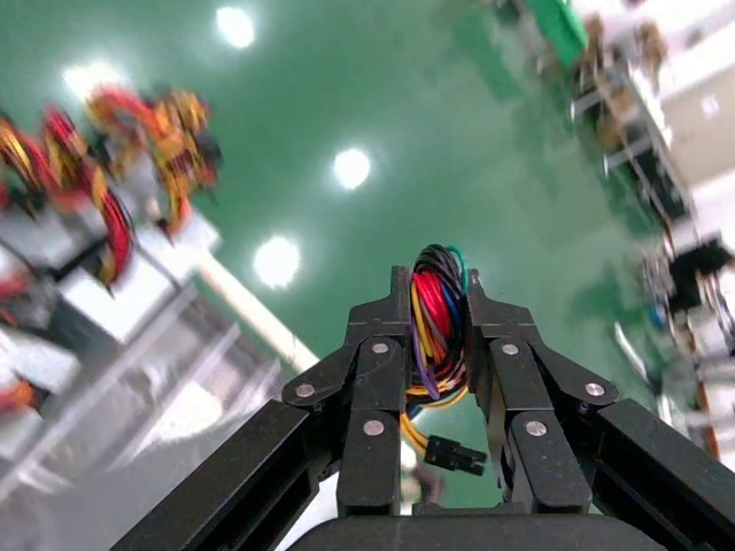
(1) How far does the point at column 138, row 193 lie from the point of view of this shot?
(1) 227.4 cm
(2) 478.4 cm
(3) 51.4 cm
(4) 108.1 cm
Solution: 3
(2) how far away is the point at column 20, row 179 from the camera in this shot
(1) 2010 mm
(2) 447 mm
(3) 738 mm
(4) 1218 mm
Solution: 2
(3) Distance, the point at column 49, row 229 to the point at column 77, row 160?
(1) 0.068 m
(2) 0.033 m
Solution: 1
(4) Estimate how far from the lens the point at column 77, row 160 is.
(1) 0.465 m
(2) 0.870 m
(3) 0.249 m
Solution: 1
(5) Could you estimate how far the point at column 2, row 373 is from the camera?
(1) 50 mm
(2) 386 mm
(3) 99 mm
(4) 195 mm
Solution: 2
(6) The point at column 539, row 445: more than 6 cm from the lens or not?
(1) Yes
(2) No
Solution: 1
